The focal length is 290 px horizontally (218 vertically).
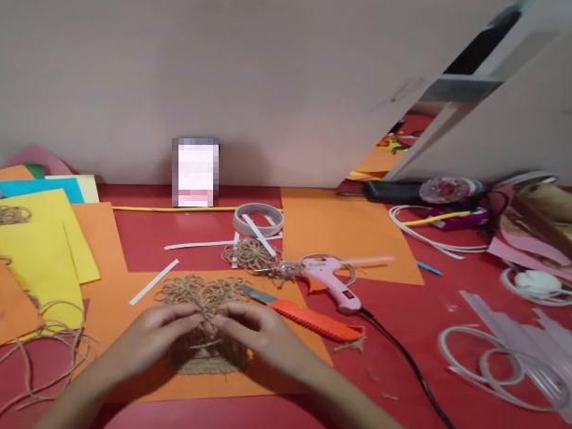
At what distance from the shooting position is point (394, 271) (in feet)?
1.75

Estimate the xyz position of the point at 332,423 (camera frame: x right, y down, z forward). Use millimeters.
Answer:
(45, 258, 272)

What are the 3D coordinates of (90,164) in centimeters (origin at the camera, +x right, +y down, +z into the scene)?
(-36.7, -13.5, 50.1)

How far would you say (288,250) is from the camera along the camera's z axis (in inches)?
20.17

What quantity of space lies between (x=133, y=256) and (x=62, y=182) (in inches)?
8.86

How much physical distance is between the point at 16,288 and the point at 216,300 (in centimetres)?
26.4

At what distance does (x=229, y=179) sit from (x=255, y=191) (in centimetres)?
6.8

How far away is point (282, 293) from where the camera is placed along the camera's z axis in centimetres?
42.8

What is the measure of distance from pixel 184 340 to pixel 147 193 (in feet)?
1.33

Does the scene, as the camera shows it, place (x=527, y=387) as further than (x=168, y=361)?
Yes

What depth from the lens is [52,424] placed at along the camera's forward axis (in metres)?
0.16

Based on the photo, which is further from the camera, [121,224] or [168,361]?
[121,224]

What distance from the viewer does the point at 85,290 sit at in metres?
0.33

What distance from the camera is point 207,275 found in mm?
412

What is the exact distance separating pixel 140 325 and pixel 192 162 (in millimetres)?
420

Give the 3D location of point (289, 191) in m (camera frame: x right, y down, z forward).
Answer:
(0.003, -0.066, 0.682)

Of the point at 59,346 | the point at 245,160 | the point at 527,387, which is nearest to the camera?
the point at 59,346

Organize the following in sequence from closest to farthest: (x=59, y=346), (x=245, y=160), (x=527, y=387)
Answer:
(x=59, y=346), (x=527, y=387), (x=245, y=160)

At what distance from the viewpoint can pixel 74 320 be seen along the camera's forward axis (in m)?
0.29

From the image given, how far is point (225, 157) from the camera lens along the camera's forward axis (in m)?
0.59

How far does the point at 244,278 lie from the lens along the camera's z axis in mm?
428

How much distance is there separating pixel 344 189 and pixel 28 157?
0.64 metres

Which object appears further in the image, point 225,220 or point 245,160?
point 245,160
